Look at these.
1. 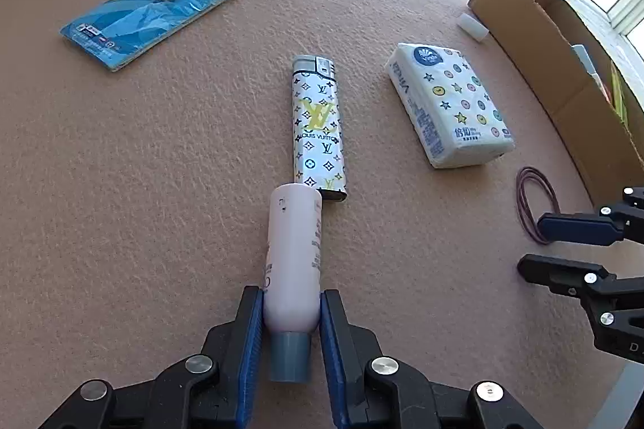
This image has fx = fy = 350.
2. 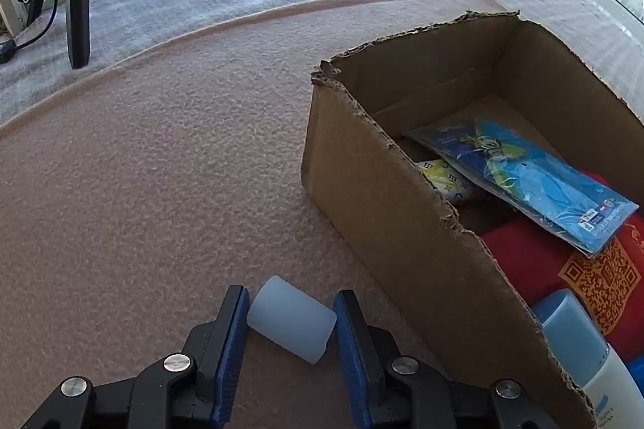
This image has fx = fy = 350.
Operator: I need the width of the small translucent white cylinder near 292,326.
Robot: About 21 millimetres
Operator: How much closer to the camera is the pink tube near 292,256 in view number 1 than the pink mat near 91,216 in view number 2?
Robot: 22 millimetres
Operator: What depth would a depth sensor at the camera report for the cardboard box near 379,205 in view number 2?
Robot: About 104 millimetres
